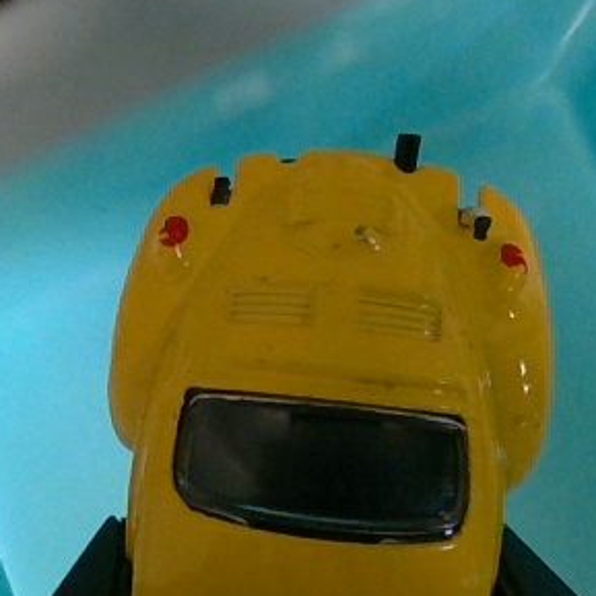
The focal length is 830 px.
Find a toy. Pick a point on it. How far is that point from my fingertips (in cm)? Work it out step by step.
Where the fingertips would meet: at (281, 525), depth ≈ 10.2 cm
Toy: at (318, 528), depth ≈ 7.3 cm
Forward = object depth - fingertip depth = 7.3 - 10.2 = -2.9 cm
Right of the fingertips ≈ 0.1 cm
Down from the fingertips ≈ -0.6 cm
Total distance = √(forward² + right² + down²) = √((-2.9)² + 0.1² + (-0.6)²) = 3.0 cm
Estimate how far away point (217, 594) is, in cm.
7.4
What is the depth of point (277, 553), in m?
0.073
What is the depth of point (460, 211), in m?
0.085
